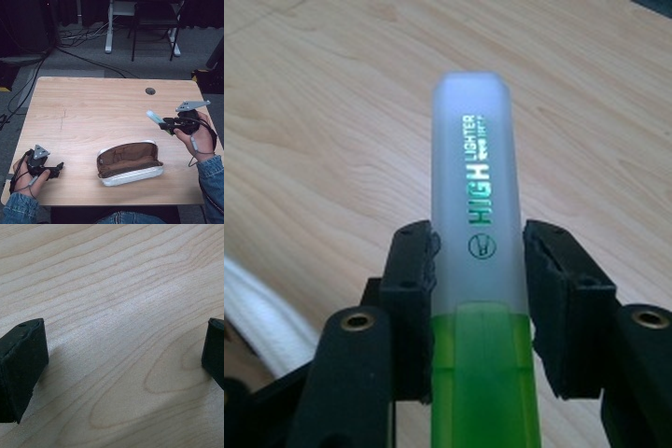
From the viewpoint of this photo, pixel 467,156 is 0.098 m away.
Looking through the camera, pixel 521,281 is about 0.083 m away.
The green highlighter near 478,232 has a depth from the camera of 0.087 m.
